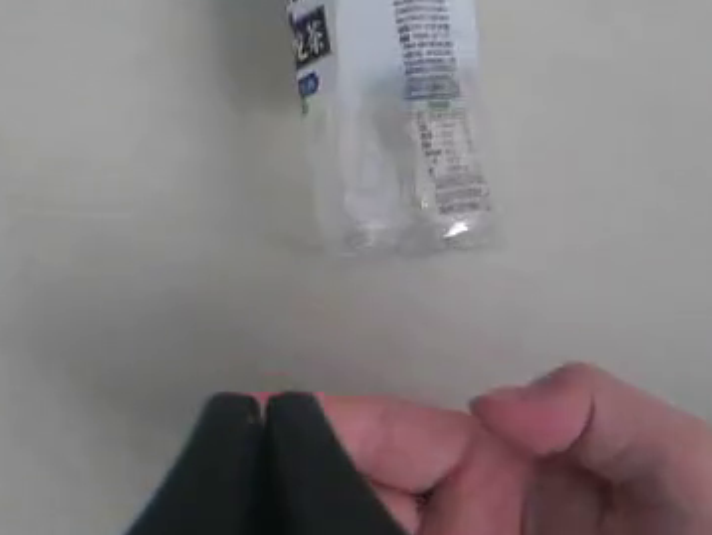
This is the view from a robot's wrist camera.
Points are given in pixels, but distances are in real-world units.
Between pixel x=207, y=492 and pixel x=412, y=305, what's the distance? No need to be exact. Somewhere around 283 millimetres.
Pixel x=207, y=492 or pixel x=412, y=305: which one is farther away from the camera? That would be pixel x=412, y=305.
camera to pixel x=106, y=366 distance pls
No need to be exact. It's roughly 378 millimetres from the lens.
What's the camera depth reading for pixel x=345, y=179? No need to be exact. Depth: 315 millimetres.
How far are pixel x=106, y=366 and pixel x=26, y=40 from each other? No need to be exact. The distance is about 135 millimetres.
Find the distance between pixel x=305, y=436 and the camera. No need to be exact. 105 millimetres or so.
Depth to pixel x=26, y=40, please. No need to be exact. 382 millimetres or so.
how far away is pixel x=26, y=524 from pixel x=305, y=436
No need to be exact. That's roughly 311 millimetres.
